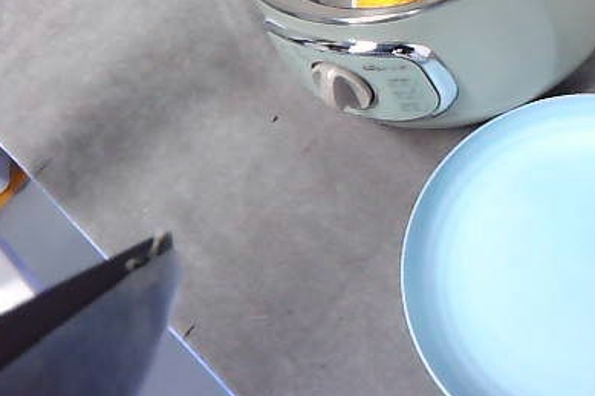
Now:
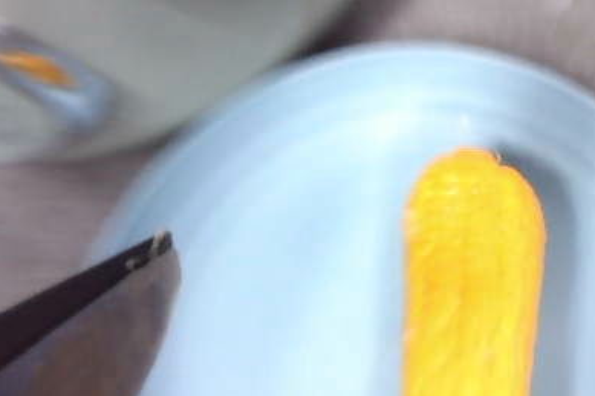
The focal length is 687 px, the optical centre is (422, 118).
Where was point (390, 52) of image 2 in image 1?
out of view
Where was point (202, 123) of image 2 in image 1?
[491, 121]
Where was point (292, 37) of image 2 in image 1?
[548, 82]
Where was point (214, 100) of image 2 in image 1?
[502, 109]
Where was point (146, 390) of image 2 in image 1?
on the gripper
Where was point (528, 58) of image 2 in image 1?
out of view
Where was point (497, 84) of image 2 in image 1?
out of view
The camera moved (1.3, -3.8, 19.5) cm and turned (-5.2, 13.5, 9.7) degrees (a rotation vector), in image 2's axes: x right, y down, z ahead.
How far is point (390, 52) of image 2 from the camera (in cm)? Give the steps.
Match in image 1: out of view, so can't triangulate
Estimated depth ≈ 23.2 cm
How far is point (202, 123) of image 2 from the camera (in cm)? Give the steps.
Match in image 1: (491, 121)
Lens distortion: small
Corrected for the turn = (491, 121) rotated by (5.2, -13.5, -9.7) degrees = (323, 60)
Shift in x = 323 - 202 = 121 px
Pixels from centre = 323 - 422 = -99 px
Depth = (focal length · move right - pixels from centre · move ahead) / shift = (687 · 1.3 - (-99) · 19.5) / 121 = (893.1 - (-1930.5)) / 121 = 2823.6 / 121 = 23.3 cm
